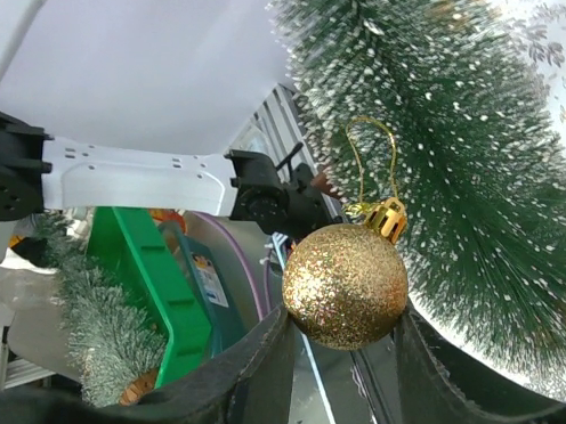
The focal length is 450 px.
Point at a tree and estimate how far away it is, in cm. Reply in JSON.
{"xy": [407, 53], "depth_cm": 15.7}
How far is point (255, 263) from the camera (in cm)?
72.8
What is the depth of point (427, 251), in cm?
19.7
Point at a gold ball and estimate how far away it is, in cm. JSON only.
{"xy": [345, 277], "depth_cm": 12.0}
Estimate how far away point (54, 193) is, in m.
0.430
